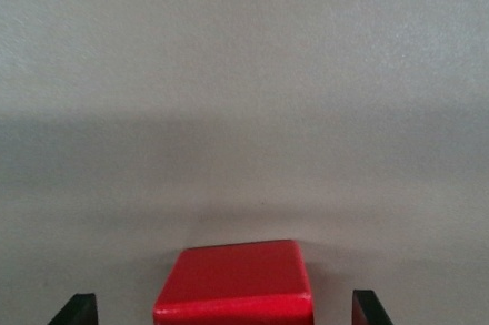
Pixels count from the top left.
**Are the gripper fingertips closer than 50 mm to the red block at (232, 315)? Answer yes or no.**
yes

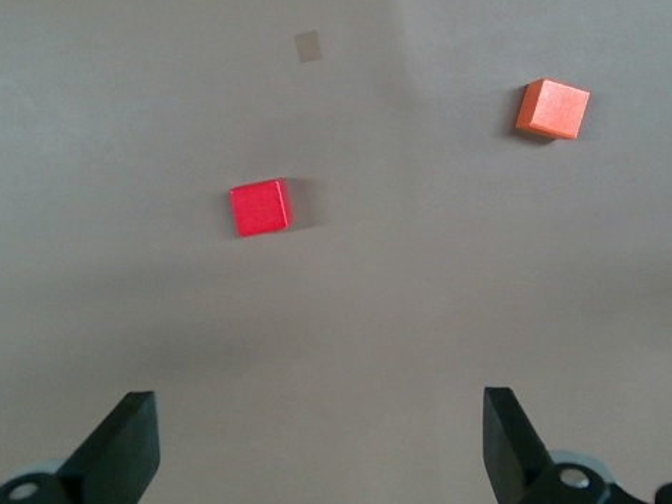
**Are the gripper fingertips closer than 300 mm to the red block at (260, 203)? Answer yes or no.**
no

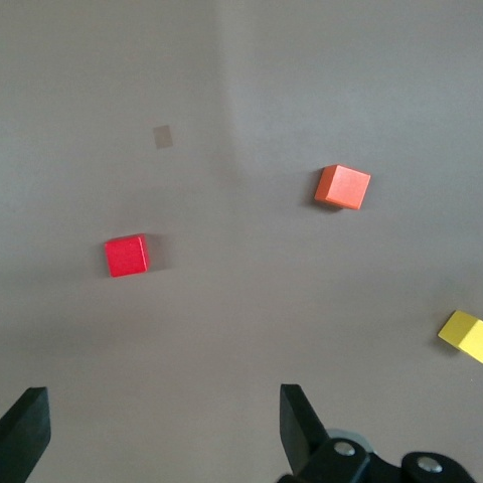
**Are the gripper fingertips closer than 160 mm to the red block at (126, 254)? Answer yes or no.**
no

